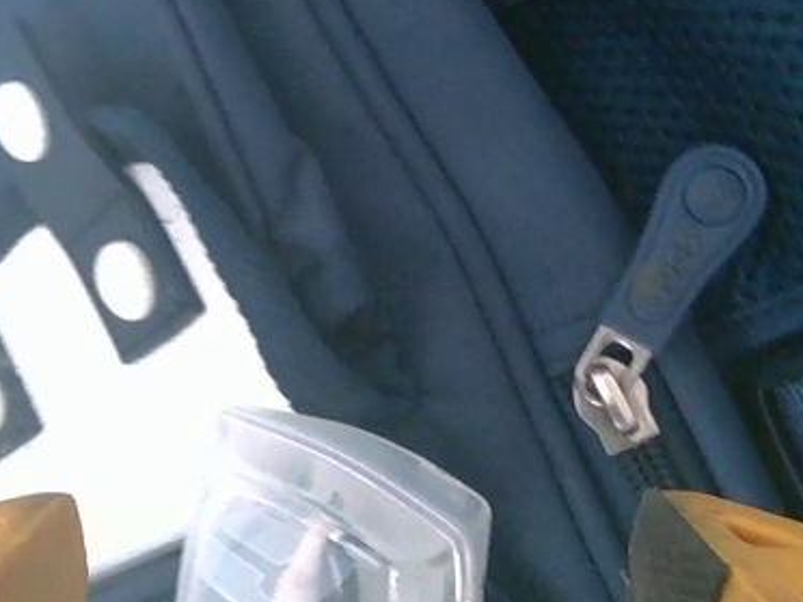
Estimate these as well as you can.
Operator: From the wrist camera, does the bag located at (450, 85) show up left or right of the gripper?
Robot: Going by the photo, right.
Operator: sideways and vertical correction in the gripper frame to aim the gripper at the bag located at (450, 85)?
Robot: It's 0.013 m to the right and 0.033 m up.
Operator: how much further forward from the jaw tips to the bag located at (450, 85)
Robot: The bag located at (450, 85) is 0.058 m ahead.
